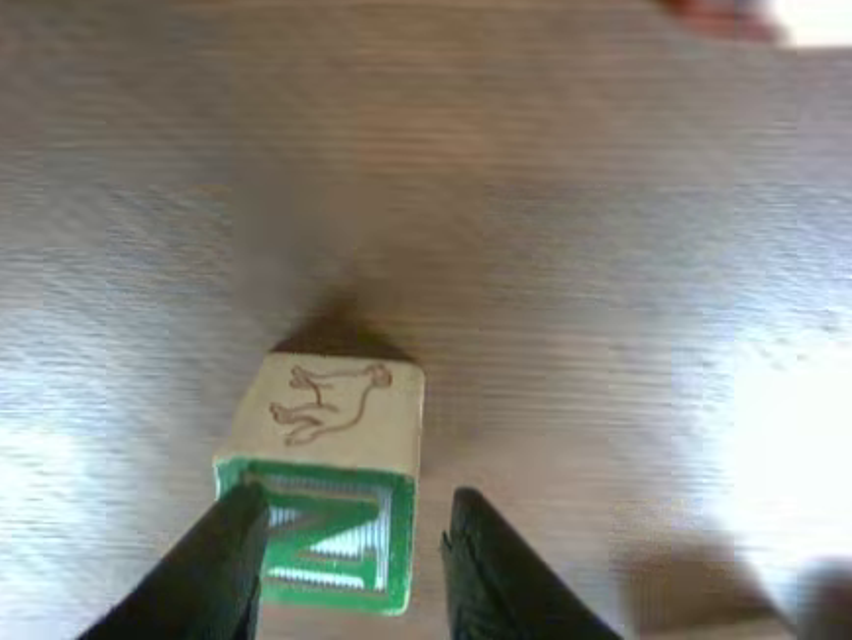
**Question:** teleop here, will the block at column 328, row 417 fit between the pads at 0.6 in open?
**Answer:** No

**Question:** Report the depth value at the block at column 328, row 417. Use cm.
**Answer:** Approx. 10.0 cm

